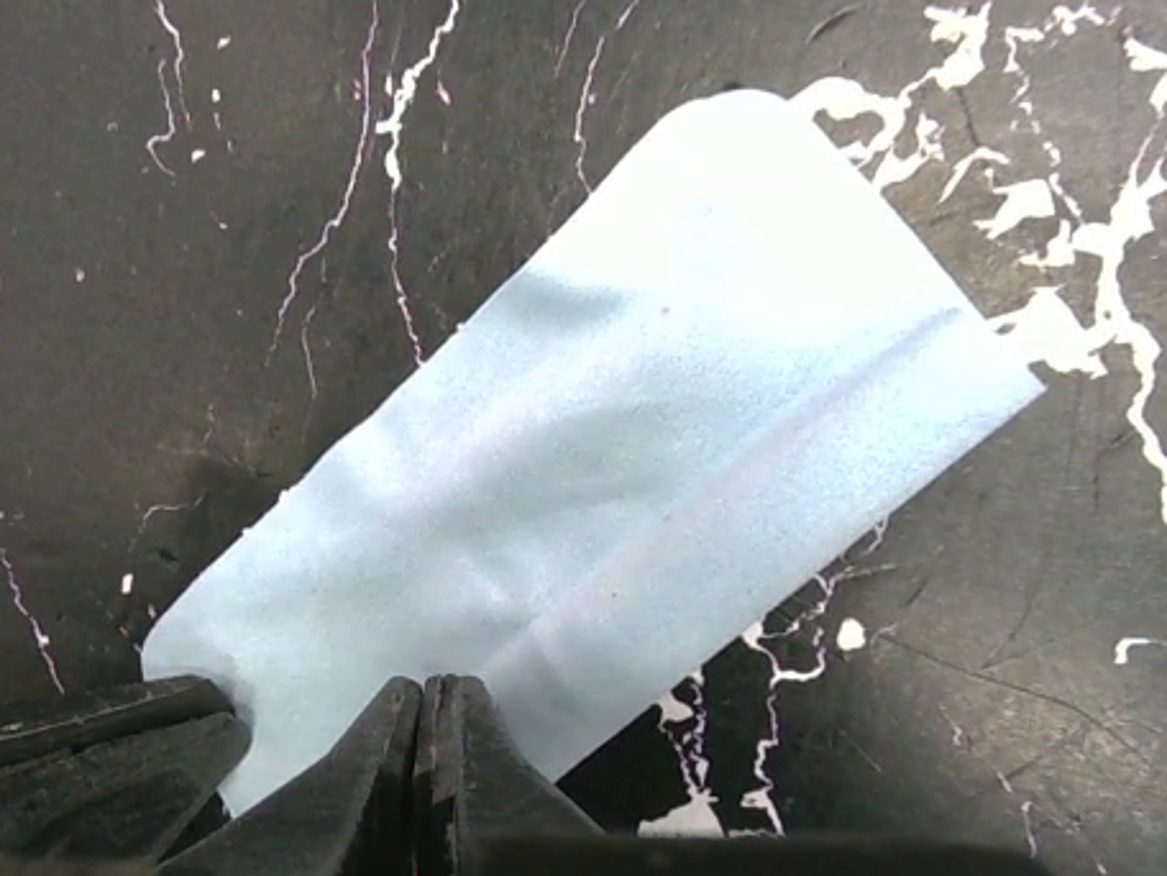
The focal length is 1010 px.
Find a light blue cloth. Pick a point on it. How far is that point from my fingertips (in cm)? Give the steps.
Where the fingertips would meet: pixel (422, 694), depth ≈ 14.9 cm
Light blue cloth: pixel (735, 359), depth ≈ 14.1 cm
Forward = object depth - fingertip depth = 14.1 - 14.9 = -0.8 cm
Right of the fingertips ≈ 4.4 cm
Down from the fingertips ≈ -4.8 cm
Straight-line distance = √(forward² + right² + down²) = √((-0.8)² + 4.4² + (-4.8)²) = 6.6 cm
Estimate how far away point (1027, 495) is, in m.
0.134
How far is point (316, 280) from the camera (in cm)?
15.6
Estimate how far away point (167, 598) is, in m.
0.176
